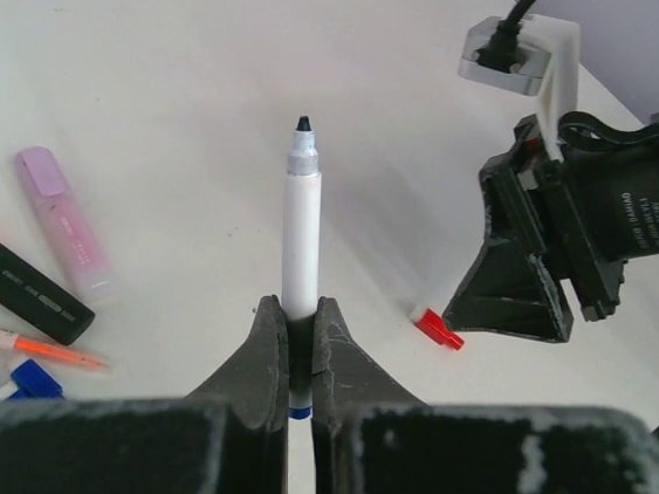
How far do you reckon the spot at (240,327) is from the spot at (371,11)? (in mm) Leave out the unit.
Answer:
466
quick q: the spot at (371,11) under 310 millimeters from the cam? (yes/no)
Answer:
no
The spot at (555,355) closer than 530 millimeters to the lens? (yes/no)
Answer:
yes
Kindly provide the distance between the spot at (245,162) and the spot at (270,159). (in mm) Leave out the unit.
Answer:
22
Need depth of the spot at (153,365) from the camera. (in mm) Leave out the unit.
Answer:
284
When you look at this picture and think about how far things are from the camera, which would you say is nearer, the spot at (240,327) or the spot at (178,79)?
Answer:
spot at (240,327)
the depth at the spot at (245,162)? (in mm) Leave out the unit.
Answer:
400
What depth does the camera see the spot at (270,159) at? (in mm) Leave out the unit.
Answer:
411
